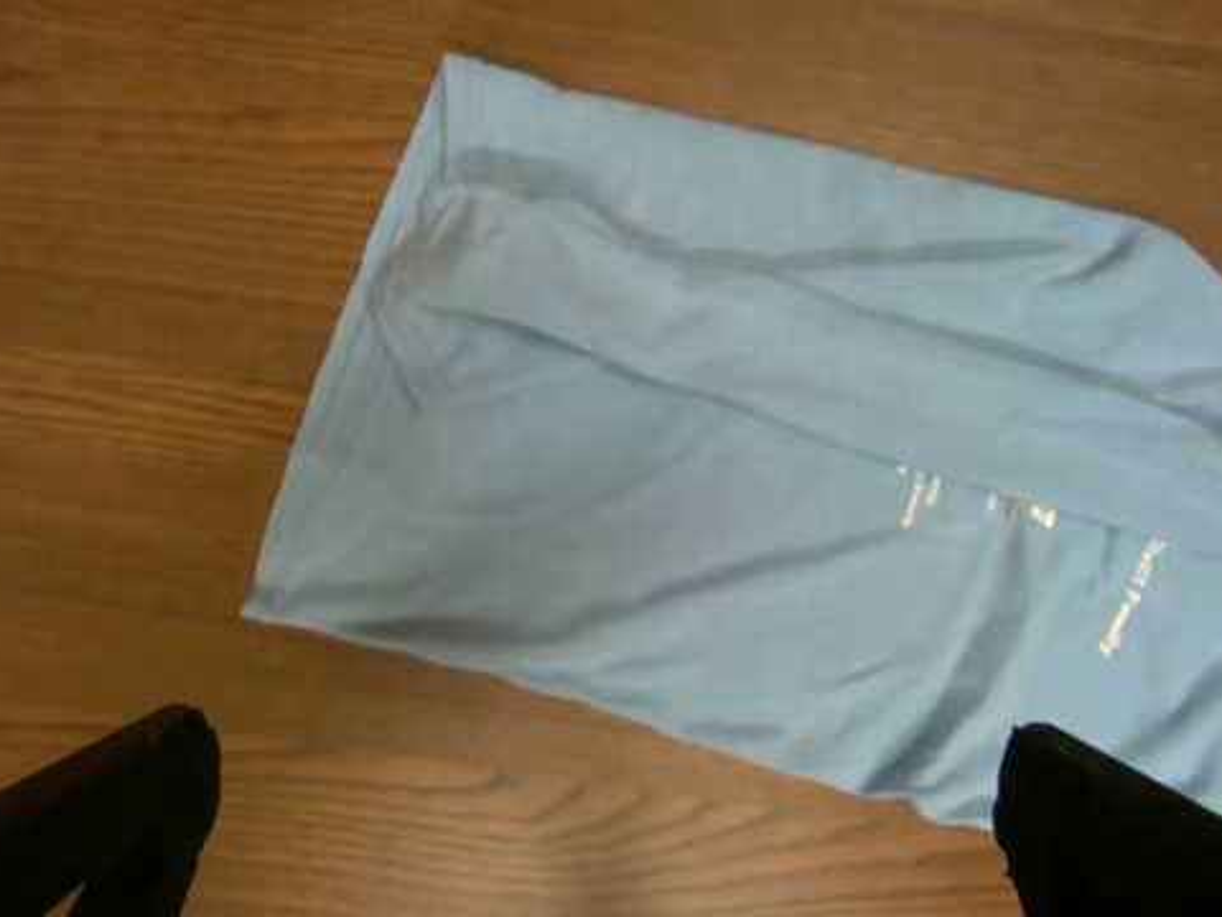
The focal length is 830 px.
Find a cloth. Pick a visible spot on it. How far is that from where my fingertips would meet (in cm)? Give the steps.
Where the fingertips would meet: at (605, 754), depth ≈ 9.5 cm
Cloth: at (823, 454), depth ≈ 38.0 cm
Forward = object depth - fingertip depth = 38.0 - 9.5 = 28.5 cm
Right of the fingertips ≈ 9.7 cm
Down from the fingertips ≈ -3.7 cm
Straight-line distance = sqrt(forward^2 + right^2 + down^2) = sqrt(28.5^2 + 9.7^2 + (-3.7)^2) = 30.3 cm
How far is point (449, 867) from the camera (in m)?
0.391
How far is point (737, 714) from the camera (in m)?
0.389
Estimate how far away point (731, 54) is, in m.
0.365
